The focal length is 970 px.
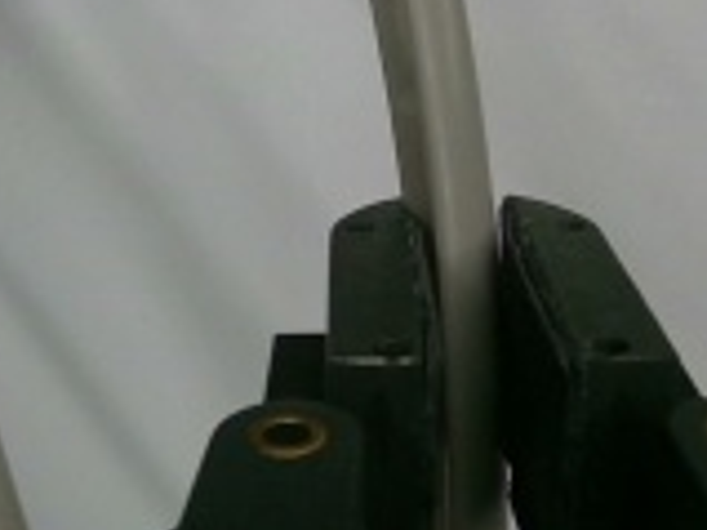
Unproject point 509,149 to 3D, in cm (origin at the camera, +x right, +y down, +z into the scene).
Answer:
(4.5, -3.3, 27.4)

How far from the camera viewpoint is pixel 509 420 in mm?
91

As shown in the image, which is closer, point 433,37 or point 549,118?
point 433,37

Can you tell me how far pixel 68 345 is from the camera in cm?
23.3

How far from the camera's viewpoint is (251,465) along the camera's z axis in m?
0.068

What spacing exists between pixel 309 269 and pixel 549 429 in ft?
0.571

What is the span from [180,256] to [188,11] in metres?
0.073

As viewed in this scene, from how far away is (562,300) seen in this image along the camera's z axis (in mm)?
82

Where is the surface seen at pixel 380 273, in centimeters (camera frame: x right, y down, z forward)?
(0.3, 0.1, 8.8)

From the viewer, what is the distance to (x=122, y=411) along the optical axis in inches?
9.06

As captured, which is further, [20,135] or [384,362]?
[20,135]

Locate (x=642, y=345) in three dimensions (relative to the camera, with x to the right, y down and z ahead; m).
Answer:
(0.023, 0.006, 0.076)

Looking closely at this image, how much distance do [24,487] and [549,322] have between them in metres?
0.172

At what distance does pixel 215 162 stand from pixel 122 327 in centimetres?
5.0

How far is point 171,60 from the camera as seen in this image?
263 mm

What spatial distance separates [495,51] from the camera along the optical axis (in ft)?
0.934

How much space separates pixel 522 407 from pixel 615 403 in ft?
0.043

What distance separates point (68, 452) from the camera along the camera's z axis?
0.225m

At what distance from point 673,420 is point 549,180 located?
0.208 meters

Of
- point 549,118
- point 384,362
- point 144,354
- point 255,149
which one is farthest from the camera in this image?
point 549,118

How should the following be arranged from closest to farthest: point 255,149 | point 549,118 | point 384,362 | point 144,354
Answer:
point 384,362 < point 144,354 < point 255,149 < point 549,118

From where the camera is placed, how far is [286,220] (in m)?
0.254

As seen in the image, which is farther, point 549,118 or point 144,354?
point 549,118
